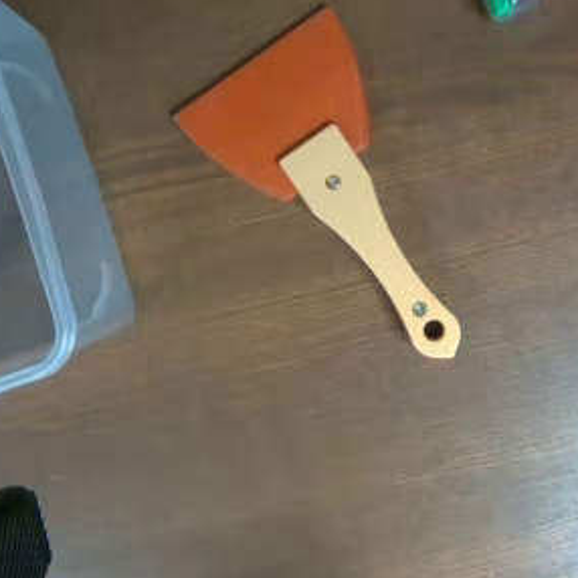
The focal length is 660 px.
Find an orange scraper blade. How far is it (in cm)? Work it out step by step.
Location: (298, 91)
Opposite edges: (222, 165), (357, 68)
Apparent size = √((357 - 222)² + (165 - 68)²) = 166 px
Actual size ≈ 8.4 cm
Distance = focal length · actual size / apparent size = 660 · 8.4 / 166 = 33.4 cm
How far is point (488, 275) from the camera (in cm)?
34.1
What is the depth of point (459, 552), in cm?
34.9
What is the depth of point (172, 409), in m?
0.35
